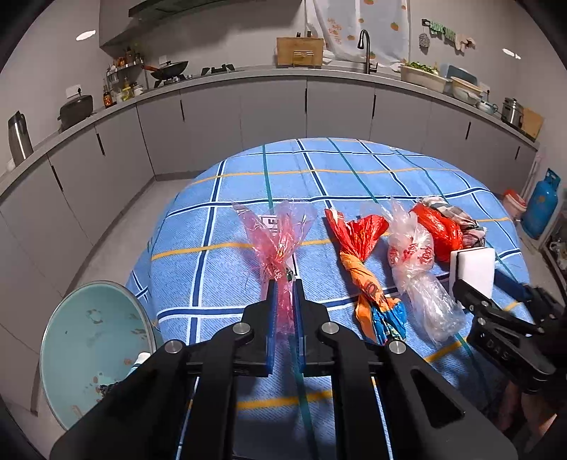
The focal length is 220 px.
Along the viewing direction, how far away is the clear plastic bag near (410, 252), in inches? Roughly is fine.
Around 7 inches
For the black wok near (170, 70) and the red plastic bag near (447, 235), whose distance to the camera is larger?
The black wok
